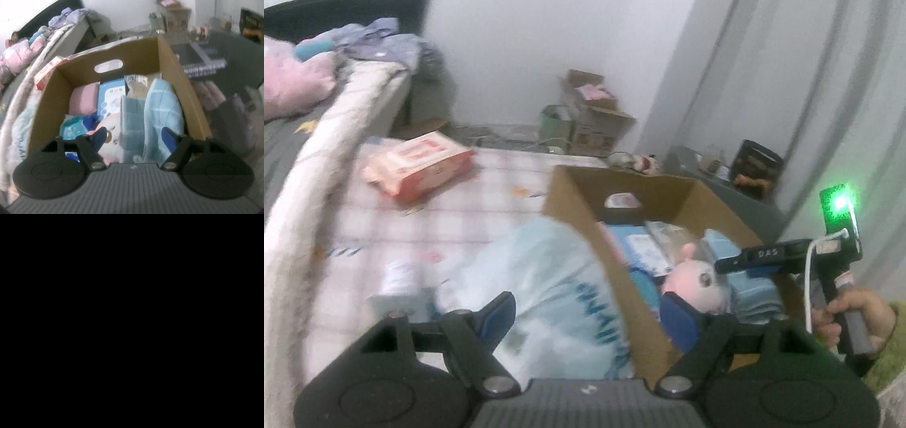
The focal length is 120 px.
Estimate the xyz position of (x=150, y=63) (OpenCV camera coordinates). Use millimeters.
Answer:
(36, -88, 275)

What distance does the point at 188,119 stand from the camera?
0.15 meters

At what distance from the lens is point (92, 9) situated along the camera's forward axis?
52.18 inches

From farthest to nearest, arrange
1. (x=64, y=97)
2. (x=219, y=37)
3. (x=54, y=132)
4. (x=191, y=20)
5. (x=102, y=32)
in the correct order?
(x=102, y=32)
(x=191, y=20)
(x=219, y=37)
(x=64, y=97)
(x=54, y=132)

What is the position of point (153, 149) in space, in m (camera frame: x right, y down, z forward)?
(0.027, 0.069, 0.164)

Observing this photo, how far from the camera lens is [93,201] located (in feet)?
0.11

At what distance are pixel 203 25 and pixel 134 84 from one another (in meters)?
1.39

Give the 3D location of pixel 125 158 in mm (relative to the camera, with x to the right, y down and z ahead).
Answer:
(-12, 77, 152)

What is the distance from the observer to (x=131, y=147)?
0.530 ft

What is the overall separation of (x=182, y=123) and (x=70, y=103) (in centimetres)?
28.7

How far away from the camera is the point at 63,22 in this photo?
3.565 ft

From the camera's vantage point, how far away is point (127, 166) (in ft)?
0.19

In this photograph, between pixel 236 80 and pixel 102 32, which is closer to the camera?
pixel 236 80

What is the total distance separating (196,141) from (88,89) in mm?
300

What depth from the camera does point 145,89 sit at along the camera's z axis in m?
0.26

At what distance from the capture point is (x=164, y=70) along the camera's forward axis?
248 millimetres

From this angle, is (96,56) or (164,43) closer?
(164,43)

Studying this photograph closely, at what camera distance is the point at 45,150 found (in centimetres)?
6.3

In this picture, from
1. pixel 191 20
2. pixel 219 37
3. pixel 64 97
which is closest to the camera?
pixel 64 97

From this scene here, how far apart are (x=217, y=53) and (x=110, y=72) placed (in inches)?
19.22

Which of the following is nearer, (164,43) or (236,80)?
(164,43)

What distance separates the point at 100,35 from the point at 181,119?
1.58 meters

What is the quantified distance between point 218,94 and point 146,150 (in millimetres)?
324
